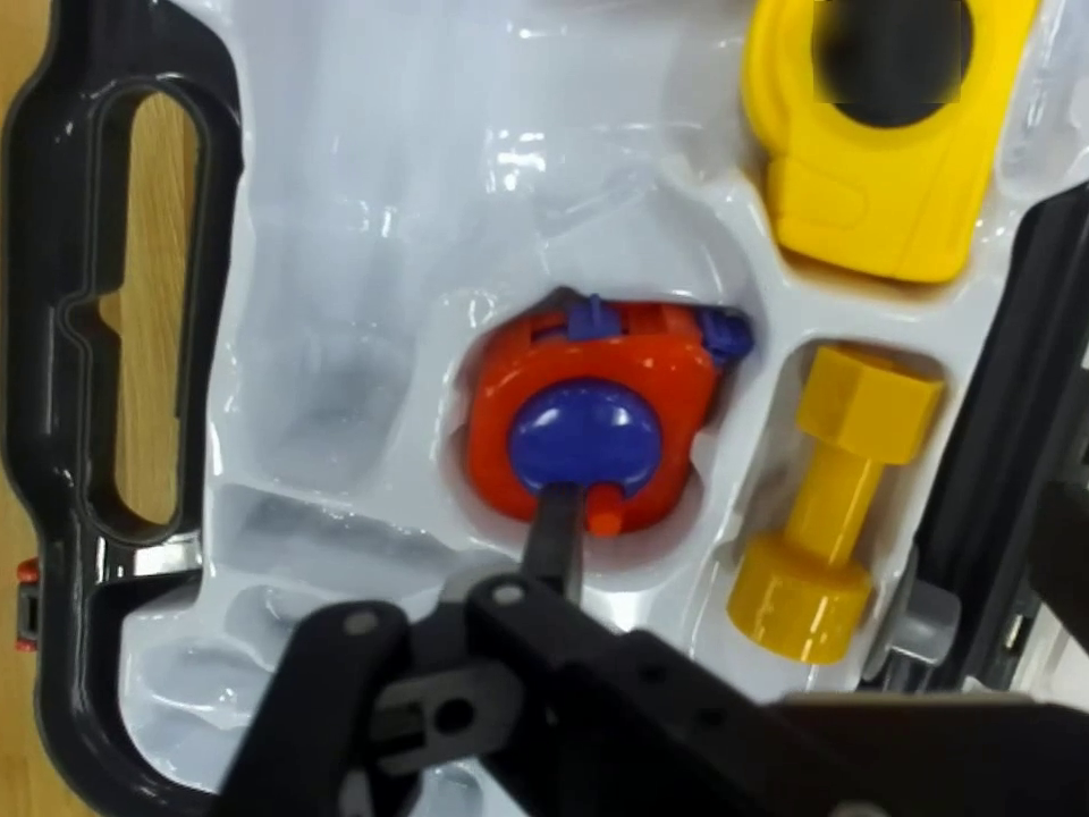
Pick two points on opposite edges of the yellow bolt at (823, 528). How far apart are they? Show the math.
Actual span ≈ 6.5 cm
Endpoints: (778, 653), (884, 359)
Span in the image = √((884 - 778)² + (653 - 359)²) = 313 px
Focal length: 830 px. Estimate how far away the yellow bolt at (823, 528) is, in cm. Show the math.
Depth = focal length · actual span / span in the image = 830 · 6.5 / 313 = 17.2 cm
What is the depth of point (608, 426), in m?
0.177
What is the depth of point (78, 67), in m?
0.173
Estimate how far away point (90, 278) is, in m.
0.186
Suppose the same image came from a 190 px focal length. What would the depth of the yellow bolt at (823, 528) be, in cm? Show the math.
Depth = focal length · actual span / span in the image = 190 · 6.5 / 313 = 3.9 cm
